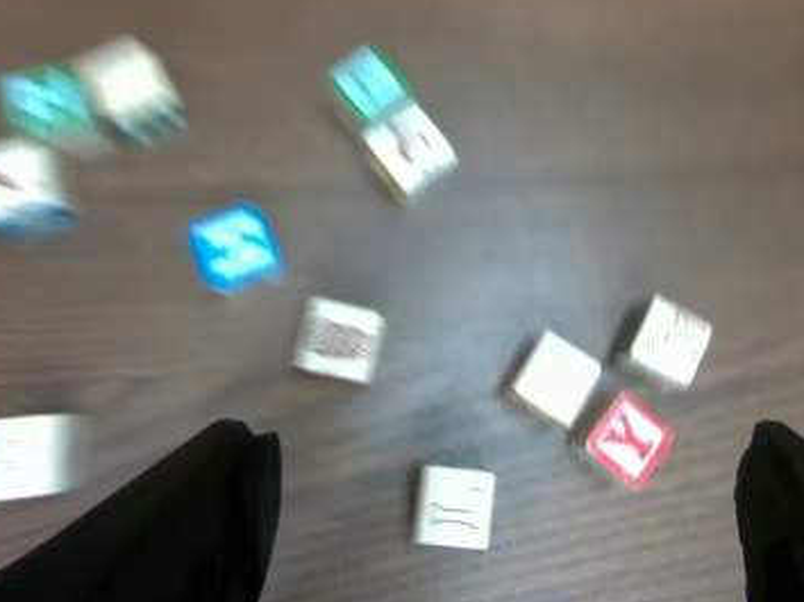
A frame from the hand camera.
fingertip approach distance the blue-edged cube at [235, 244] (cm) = 21.1
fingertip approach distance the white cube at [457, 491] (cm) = 15.3
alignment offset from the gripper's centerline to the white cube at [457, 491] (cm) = left: 1.0 and down: 17.3
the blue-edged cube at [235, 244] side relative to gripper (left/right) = left
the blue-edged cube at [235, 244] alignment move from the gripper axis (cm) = left: 10.8 and down: 8.7
